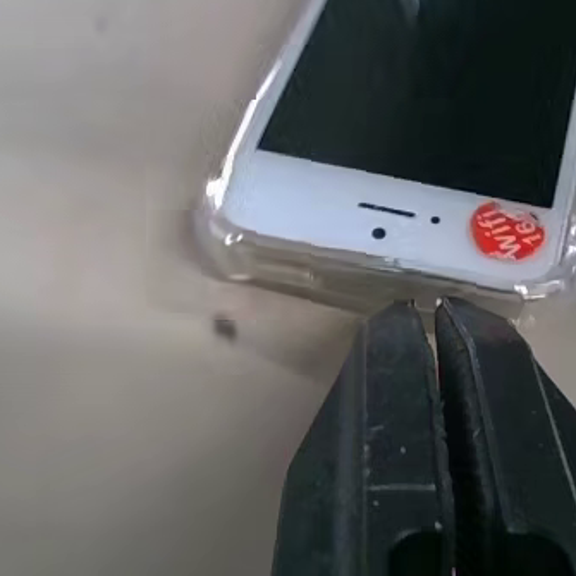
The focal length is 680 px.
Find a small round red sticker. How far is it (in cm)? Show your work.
Position in the image: (508, 232)
Endpoints: (469, 222), (541, 246)
Size in pixels = sqrt((541 - 469)^2 + (246 - 222)^2) = 76 px
Real size: about 1.2 cm
Distance = focal length * real size / size in pixels = 680 * 1.2 / 76 = 10.7 cm
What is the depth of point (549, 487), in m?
0.060
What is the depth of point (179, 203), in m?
0.113
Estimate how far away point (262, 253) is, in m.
0.107
